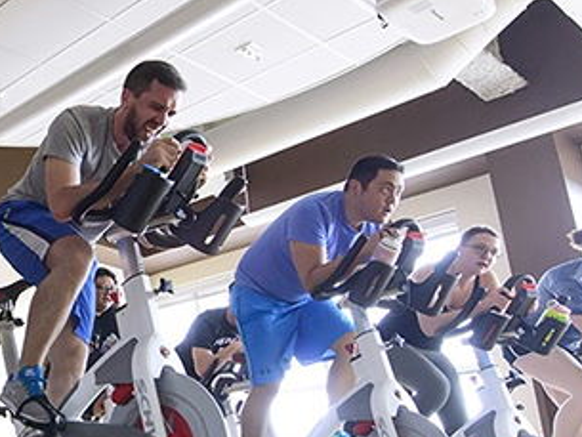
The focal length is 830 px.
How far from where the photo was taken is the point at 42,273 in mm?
2263

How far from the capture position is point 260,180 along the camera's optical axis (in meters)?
8.98

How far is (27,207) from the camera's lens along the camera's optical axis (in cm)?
221

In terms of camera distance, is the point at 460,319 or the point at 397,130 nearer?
the point at 460,319

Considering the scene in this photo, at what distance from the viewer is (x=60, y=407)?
87.6 inches

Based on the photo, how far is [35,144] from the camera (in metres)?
6.77

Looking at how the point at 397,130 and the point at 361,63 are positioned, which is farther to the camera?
the point at 397,130

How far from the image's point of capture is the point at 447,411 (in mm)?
3579

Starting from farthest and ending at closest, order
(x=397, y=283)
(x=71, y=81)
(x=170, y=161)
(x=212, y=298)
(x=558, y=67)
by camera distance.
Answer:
1. (x=212, y=298)
2. (x=558, y=67)
3. (x=71, y=81)
4. (x=397, y=283)
5. (x=170, y=161)

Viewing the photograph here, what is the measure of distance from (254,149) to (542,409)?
3.07 metres

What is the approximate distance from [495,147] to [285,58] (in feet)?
7.16

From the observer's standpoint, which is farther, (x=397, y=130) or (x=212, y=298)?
(x=212, y=298)

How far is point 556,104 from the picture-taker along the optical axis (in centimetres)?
699

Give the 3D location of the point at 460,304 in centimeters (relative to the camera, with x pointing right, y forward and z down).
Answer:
(69, 360, 35)

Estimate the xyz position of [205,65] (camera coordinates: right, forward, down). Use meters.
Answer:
(-0.61, 5.76, -1.08)

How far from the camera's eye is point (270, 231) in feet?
10.3

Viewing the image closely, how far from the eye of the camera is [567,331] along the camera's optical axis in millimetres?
4180

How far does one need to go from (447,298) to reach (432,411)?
46 cm

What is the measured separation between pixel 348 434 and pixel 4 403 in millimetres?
1317

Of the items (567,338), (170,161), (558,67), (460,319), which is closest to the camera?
(170,161)

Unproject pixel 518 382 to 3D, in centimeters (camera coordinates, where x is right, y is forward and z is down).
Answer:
(94, 370, 68)

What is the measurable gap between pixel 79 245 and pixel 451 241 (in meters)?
6.24

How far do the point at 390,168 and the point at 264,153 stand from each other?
4288 mm
